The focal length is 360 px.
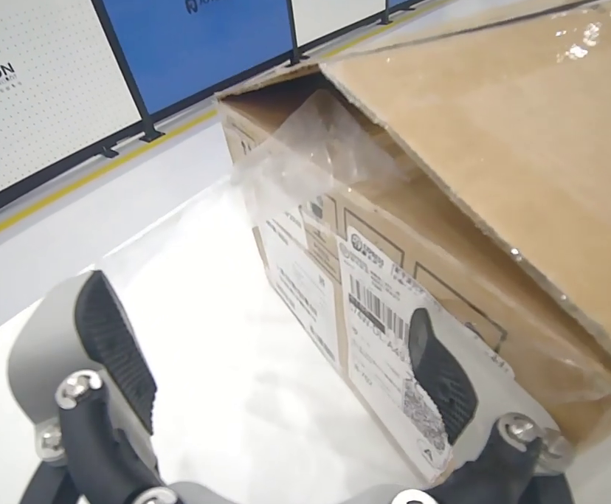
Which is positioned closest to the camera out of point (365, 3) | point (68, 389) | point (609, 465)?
point (68, 389)

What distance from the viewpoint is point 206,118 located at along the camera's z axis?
2.485m

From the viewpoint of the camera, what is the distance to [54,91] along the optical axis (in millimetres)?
1894

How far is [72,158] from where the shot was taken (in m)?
2.080

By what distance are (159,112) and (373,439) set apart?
2634 millimetres

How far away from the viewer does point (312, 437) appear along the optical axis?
0.720ft

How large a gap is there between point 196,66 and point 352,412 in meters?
2.760

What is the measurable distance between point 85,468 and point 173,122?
278.3cm

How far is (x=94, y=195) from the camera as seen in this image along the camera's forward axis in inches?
74.63

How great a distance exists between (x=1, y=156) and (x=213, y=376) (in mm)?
2285

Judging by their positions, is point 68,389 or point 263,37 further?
point 263,37

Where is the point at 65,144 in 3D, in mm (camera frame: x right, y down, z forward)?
(-1422, -645, 2027)

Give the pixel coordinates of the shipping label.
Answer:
(387,308)

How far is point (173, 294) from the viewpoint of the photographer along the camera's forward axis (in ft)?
1.083

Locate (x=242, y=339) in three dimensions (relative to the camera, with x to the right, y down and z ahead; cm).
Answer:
(-5.1, 7.2, 28.4)

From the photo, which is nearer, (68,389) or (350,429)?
(68,389)

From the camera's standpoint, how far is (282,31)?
292.1 cm

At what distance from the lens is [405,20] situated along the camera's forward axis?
3904mm
